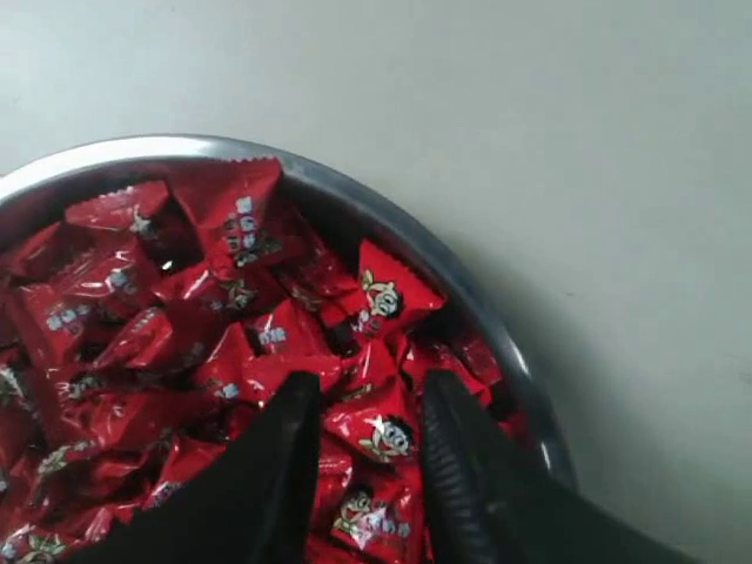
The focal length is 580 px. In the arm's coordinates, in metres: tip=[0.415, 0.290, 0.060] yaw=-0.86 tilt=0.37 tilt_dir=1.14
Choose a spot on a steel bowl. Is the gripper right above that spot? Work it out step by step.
Steel bowl: at (38, 190)
Going straight down, the gripper lands at: (398, 358)
Error right in the image: about -0.109 m
Error up in the image: about 0.049 m
Image right, in the arm's axes = (cos(yaw), sin(yaw)) = (cos(-0.86), sin(-0.86)) = (0.652, -0.758)
Image up, in the arm's axes = (-sin(yaw), cos(yaw)) = (0.758, 0.652)
Move = error right * image right + error up * image up = -0.109 * (0.652, -0.758) + 0.049 * (0.758, 0.652) = (-0.034, 0.115) m
Goal = tip + move = (0.415, 0.290) + (-0.034, 0.115) = (0.381, 0.405) m
Distance to move = sqrt((-0.034)^2 + 0.115^2) = 0.120 m
Lined up (within 0.02 m)? 0.120 >= 0.02, so no
